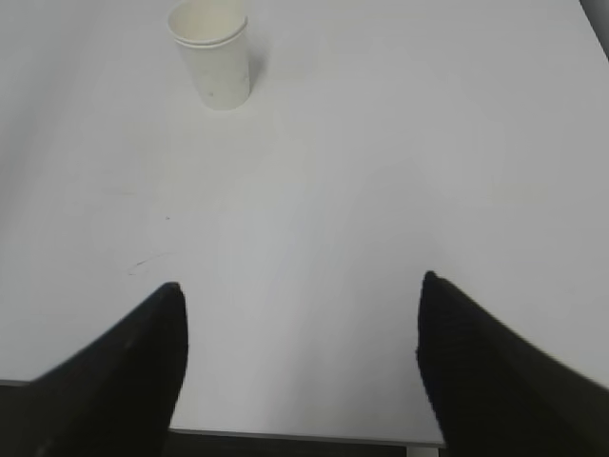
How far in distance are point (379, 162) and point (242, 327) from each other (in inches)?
7.65

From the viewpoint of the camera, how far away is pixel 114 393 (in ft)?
0.257

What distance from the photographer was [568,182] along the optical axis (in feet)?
1.338

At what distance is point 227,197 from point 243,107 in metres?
0.117

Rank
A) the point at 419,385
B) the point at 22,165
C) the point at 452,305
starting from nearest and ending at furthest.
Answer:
1. the point at 452,305
2. the point at 419,385
3. the point at 22,165

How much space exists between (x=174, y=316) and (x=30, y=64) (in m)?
0.545

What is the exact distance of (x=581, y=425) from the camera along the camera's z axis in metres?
0.064

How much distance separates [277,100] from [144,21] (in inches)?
8.74

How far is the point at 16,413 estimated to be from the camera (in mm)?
67

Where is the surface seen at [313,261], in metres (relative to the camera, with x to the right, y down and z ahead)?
(0.006, 0.040, 0.374)

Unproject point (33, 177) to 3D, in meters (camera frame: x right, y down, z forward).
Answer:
(-0.253, -0.031, 0.437)

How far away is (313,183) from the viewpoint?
0.420 meters

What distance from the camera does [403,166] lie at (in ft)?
1.399

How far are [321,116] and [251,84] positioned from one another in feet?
0.298

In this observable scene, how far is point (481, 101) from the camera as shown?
18.50 inches

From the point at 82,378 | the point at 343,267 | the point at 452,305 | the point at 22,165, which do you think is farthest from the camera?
the point at 22,165

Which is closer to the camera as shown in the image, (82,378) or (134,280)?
(82,378)

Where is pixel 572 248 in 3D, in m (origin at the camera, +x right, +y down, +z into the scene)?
(0.209, 0.029, 0.371)

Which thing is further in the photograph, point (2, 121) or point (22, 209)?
point (2, 121)

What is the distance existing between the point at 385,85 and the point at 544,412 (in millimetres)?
454

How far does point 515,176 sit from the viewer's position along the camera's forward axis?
1.358 feet

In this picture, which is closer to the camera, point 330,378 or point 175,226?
point 330,378

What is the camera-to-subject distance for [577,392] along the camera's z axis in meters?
0.072
